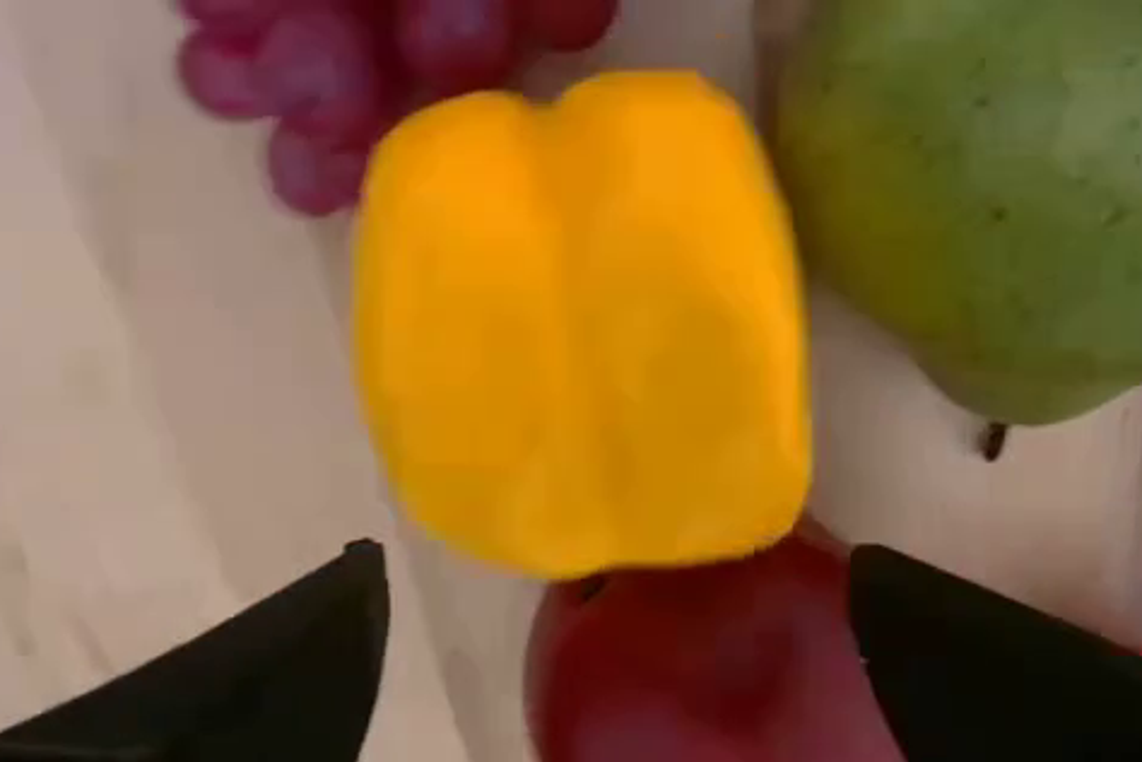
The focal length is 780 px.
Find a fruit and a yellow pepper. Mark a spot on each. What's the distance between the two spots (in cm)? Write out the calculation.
Fruit: pixel (1056, 170), depth ≈ 8.2 cm
Yellow pepper: pixel (579, 329), depth ≈ 8.1 cm
Offset in the image plane ≈ 5.3 cm
Depth offset = 8.2 - 8.1 = 0.1 cm
Distance = √(offset in the image plane² + depth offset²) = √(5.3² + 0.1²) = 5.3 cm
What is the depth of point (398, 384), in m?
0.084
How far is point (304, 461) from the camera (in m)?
0.176
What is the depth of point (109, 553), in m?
0.167
